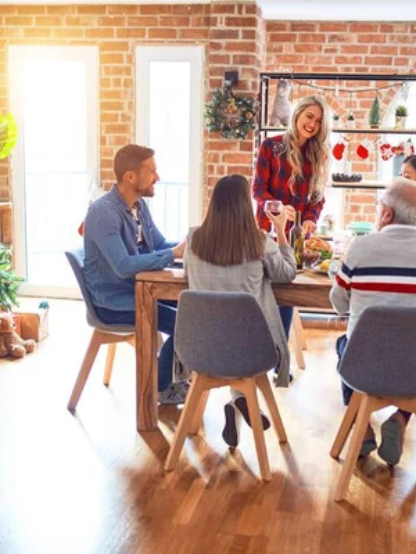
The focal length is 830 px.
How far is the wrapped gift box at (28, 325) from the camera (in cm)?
548.4
